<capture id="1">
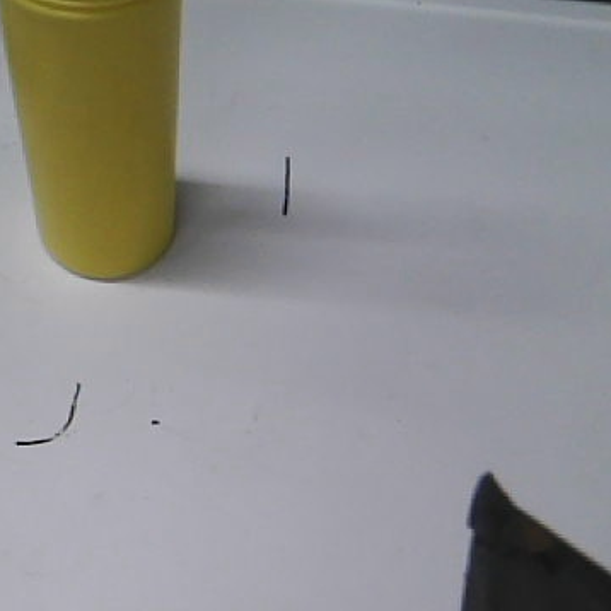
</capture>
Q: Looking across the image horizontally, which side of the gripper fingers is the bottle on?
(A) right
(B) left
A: (B) left
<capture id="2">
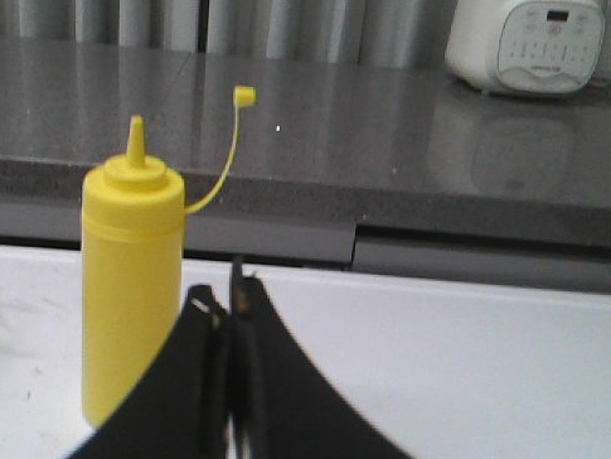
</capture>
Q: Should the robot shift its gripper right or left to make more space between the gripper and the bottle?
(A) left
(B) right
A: (B) right
